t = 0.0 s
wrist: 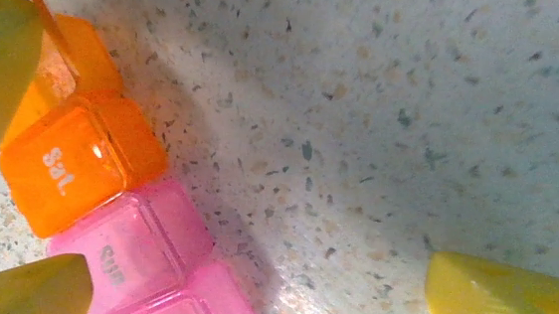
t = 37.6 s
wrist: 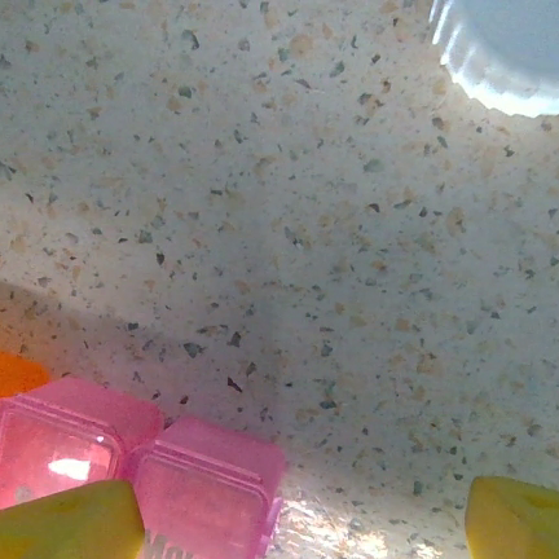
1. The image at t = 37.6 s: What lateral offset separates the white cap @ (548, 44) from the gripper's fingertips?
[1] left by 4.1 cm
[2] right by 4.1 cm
2
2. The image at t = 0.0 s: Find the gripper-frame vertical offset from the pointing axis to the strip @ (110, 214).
Up by 0.6 cm
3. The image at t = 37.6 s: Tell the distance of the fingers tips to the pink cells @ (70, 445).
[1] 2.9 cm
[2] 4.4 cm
2
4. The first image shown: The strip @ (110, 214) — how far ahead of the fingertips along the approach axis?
1.4 cm
